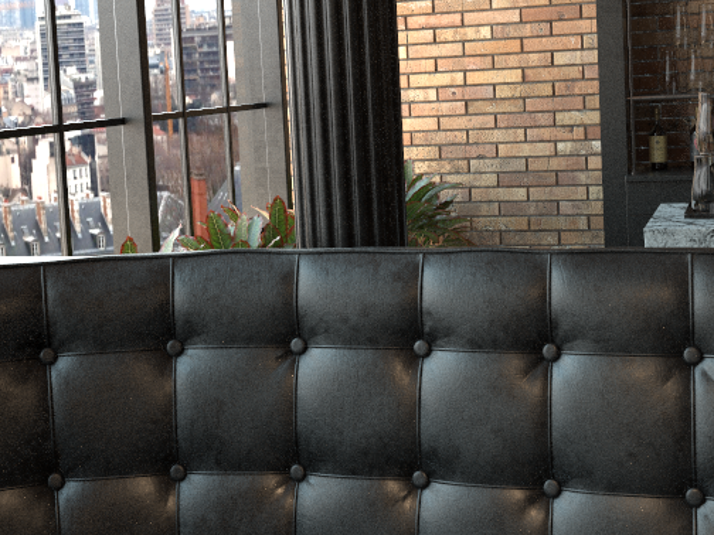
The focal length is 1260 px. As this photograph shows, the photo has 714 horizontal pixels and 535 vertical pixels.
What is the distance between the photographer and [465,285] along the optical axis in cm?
169

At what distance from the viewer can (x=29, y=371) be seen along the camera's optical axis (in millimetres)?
1764

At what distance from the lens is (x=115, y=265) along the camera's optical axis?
1.80 m

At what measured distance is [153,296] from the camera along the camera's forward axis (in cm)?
178

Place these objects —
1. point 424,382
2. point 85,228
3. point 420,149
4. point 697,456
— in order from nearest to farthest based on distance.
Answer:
point 697,456
point 424,382
point 85,228
point 420,149

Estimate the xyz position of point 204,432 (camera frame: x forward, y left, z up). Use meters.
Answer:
(1.77, 0.21, -0.23)

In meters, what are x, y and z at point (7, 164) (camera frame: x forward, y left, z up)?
(3.38, 0.95, 0.28)

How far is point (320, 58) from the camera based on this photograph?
84.4 inches

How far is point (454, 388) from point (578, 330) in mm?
181

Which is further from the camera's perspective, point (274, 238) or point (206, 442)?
point (274, 238)

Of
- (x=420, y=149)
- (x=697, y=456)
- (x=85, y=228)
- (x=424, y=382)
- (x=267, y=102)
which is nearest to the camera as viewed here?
(x=697, y=456)

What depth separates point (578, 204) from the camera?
239 inches

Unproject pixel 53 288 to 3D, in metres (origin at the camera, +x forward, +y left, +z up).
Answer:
(1.78, 0.43, -0.03)

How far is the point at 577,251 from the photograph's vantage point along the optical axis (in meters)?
1.66

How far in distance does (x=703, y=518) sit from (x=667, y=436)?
108 millimetres

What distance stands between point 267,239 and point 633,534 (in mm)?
2507

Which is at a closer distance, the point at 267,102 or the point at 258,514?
the point at 258,514

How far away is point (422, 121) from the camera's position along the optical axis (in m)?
6.24

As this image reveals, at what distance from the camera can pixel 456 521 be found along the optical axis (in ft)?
5.50

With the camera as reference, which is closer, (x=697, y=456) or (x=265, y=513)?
(x=697, y=456)

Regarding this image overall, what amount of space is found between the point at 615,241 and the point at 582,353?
14.8 ft

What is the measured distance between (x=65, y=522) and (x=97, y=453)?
103 mm

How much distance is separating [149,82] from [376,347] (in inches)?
97.1
